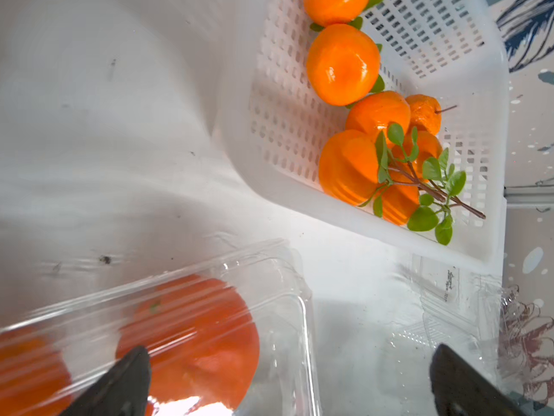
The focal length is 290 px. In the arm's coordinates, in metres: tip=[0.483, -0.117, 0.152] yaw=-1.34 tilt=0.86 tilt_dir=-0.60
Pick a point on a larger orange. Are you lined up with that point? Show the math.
Larger orange: at (343, 65)
Where the gripper would land if it went straight down: (160, 285)
Gap right in the picture ≈ 0.122 m
Gap up in the picture ≈ 0.160 m
Picture right, in the arm's axes = (cos(yaw), sin(yaw)) = (cos(-1.34), sin(-1.34)) = (0.229, -0.973)
Picture up, in the arm's axes = (-sin(yaw), cos(yaw)) = (0.973, 0.229)
Move = gap right × picture right + gap up × picture up = 0.122 × (0.229, -0.973) + 0.160 × (0.973, 0.229) = (0.184, -0.082) m
Goal = tip + move = (0.483, -0.117) + (0.184, -0.082) = (0.667, -0.199) m
Distance to move = √(0.184² + (-0.082)²) = 0.201 m
Lined up (within 0.02 m)? 0.201 ≥ 0.02, so no
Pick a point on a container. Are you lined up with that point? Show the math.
Container: at (434, 27)
Where the gripper would land if it went straight down: (160, 285)
Gap right in the picture ≈ 0.269 m
Gap up in the picture ≈ 0.245 m
Picture right, in the arm's axes = (cos(yaw), sin(yaw)) = (cos(-1.34), sin(-1.34)) = (0.229, -0.973)
Picture up, in the arm's axes = (-sin(yaw), cos(yaw)) = (0.973, 0.229)
Move = gap right × picture right + gap up × picture up = 0.269 × (0.229, -0.973) + 0.245 × (0.973, 0.229) = (0.300, -0.206) m
Goal = tip + move = (0.483, -0.117) + (0.300, -0.206) = (0.783, -0.323) m
Distance to move = √(0.300² + (-0.206)²) = 0.364 m
Lined up (within 0.02 m)? 0.364 ≥ 0.02, so no
